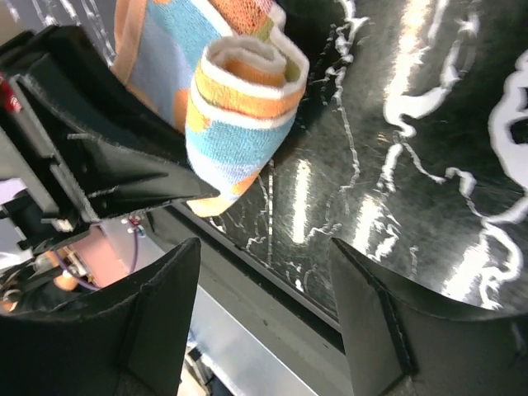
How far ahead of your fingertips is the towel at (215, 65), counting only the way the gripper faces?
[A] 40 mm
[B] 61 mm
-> [A] 40 mm
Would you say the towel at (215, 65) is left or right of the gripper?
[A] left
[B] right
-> [A] left
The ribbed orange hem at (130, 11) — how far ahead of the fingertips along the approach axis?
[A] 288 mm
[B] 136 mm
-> [B] 136 mm
